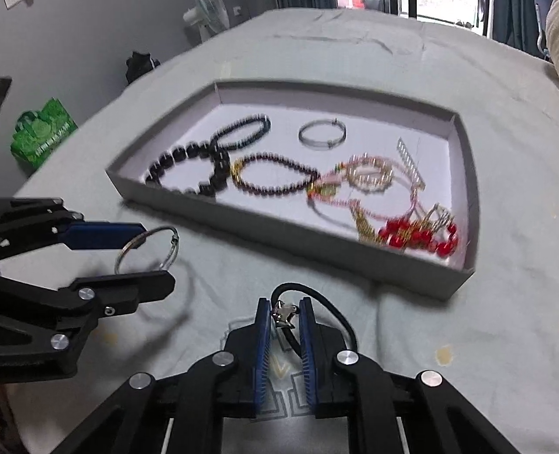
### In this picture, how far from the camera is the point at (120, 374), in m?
0.130 m

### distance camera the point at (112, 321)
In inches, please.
6.1 in

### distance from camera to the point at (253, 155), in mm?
238 mm

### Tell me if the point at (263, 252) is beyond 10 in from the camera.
no

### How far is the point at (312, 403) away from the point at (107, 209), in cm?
25.9 cm

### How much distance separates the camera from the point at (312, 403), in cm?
6.4 cm

